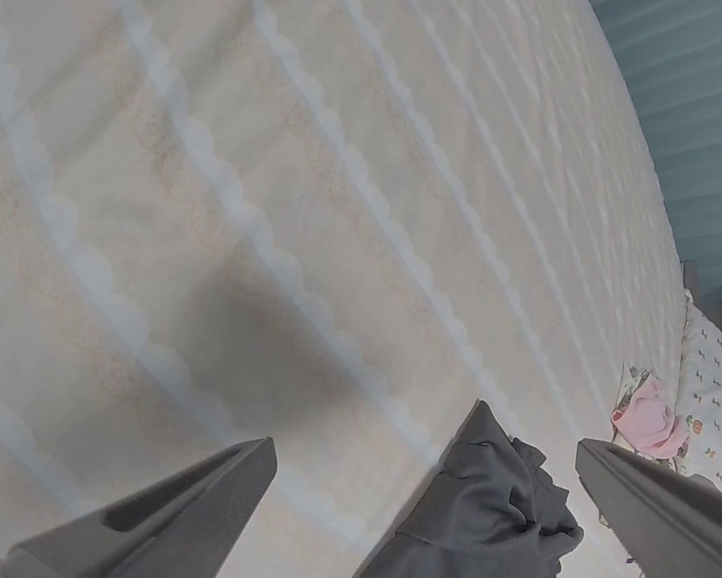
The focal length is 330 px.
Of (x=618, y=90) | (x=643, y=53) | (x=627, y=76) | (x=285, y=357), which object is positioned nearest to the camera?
(x=285, y=357)

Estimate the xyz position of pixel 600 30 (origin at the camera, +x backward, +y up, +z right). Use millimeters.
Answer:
(-664, 783, 673)

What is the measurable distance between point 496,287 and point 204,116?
0.823ft

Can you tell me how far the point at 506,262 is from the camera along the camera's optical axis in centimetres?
28.6

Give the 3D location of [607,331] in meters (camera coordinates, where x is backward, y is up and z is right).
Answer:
(-0.421, -0.067, 0.373)

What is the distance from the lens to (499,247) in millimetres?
282

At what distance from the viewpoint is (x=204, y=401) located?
155mm

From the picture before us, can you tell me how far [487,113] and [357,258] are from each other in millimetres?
212

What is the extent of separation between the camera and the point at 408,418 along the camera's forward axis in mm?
219

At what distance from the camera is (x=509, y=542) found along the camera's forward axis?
212 mm

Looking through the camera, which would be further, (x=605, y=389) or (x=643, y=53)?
(x=643, y=53)

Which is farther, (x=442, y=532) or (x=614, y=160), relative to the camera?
(x=614, y=160)

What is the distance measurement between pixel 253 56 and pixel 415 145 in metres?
0.127

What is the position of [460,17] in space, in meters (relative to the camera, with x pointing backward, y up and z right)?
(-0.279, 0.287, 0.093)

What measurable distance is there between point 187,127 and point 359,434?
0.197m

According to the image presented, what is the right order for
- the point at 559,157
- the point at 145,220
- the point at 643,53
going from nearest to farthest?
the point at 145,220, the point at 559,157, the point at 643,53

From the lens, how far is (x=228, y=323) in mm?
165

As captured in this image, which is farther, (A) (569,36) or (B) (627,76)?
(B) (627,76)

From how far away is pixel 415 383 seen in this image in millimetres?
224

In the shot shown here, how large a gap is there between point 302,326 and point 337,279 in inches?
1.36

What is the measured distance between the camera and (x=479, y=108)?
0.925 ft

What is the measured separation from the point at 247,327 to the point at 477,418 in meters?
0.186

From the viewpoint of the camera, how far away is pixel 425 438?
22.5 centimetres
